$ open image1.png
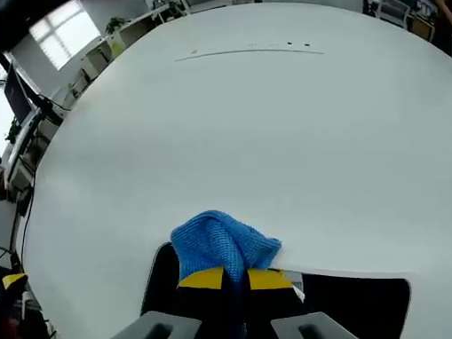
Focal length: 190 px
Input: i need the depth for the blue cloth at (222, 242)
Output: 10.1 centimetres
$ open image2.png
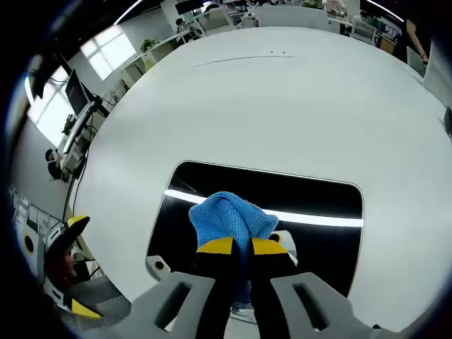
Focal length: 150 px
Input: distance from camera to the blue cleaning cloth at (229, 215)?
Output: 10.6 centimetres
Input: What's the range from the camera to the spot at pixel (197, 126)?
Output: 21.7 centimetres
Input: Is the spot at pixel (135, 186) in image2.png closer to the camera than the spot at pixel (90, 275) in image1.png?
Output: no
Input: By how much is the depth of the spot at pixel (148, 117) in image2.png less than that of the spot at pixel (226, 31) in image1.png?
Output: 10.5 centimetres
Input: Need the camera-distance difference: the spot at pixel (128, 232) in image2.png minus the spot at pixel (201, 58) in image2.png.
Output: -21.4 centimetres
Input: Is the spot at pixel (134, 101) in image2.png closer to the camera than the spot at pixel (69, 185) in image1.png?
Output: no
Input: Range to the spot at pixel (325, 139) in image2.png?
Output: 15.8 centimetres
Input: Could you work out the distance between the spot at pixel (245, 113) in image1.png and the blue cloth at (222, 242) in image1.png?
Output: 15.4 centimetres
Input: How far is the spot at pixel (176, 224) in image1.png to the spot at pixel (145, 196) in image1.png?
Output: 5.2 centimetres
